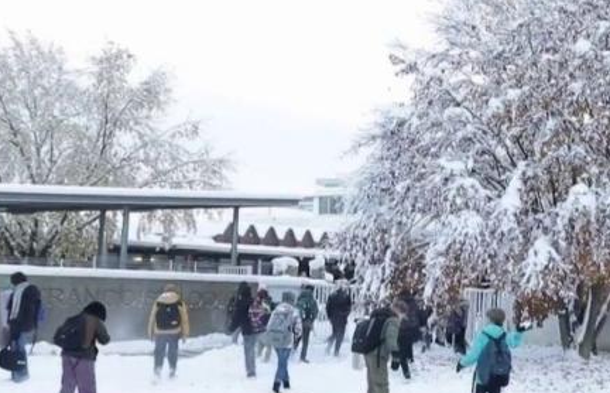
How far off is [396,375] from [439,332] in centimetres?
625

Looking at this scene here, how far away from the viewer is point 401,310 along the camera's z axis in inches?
796

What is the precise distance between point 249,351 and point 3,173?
22441 mm

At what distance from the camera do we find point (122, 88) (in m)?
41.1

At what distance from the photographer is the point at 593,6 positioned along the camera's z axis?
883 inches

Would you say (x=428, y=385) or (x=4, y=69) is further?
(x=4, y=69)

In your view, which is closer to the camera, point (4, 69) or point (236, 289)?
point (236, 289)

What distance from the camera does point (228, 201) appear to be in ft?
86.3

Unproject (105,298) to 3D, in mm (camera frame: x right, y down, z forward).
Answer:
(-4182, 2143, 23160)

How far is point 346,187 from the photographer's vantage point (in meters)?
27.1

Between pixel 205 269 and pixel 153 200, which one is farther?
pixel 205 269

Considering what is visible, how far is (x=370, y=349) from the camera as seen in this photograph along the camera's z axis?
14.2 m

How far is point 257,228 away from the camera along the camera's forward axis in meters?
62.8

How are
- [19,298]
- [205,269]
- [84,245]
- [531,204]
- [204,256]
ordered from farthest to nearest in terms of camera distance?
[204,256], [84,245], [205,269], [531,204], [19,298]

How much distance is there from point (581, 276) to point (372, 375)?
8.48m

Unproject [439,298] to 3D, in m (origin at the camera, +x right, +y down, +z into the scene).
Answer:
(2.73, 2.07, 21.95)

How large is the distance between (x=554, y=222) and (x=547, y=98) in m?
2.65

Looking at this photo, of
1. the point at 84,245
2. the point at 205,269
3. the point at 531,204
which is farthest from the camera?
the point at 84,245

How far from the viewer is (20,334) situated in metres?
16.9

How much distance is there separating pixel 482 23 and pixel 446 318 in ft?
22.0

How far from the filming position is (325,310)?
2762cm

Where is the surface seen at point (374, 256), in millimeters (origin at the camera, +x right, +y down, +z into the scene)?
(1594, 1368, 24780)

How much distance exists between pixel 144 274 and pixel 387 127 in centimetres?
629
